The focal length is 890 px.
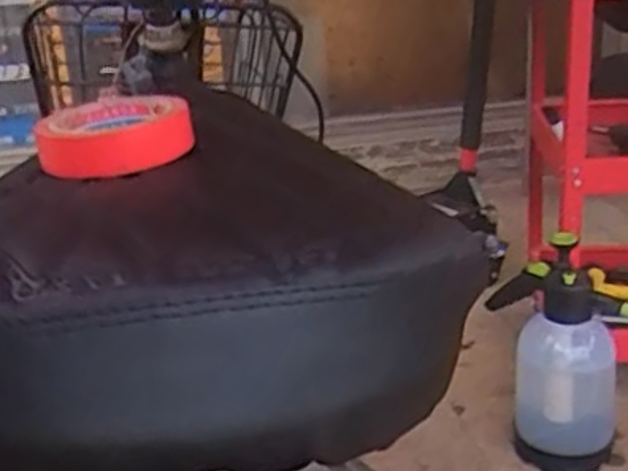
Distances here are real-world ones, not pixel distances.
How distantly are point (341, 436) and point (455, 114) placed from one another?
2.254 metres

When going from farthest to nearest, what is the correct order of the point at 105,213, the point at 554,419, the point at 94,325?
1. the point at 554,419
2. the point at 105,213
3. the point at 94,325

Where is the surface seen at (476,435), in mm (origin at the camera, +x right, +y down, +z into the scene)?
(250, 306, 1389)

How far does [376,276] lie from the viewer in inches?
10.19

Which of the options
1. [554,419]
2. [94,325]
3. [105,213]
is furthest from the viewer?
[554,419]

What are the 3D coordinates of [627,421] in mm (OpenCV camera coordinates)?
(491, 290, 1409)

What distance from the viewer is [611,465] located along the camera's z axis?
4.333ft

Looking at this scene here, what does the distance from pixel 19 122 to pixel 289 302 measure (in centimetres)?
194.1

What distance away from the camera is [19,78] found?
1.914 m

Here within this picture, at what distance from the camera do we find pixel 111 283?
0.795 ft

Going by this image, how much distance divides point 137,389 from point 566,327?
112.5 centimetres

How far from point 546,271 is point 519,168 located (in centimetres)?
120.2

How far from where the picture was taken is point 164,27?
78.3 cm

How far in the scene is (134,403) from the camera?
23.8 cm

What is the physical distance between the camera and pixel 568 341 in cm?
128.8

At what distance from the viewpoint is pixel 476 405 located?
1467 millimetres

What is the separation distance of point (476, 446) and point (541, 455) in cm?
9.7

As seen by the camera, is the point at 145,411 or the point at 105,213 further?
the point at 105,213

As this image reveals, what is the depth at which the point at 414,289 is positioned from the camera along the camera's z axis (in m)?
0.263

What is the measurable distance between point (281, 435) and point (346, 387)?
2.2 cm

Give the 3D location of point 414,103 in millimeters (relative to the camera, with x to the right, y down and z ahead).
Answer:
(290, -379, 2550)

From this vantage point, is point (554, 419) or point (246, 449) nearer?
point (246, 449)

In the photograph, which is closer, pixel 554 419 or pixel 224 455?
pixel 224 455
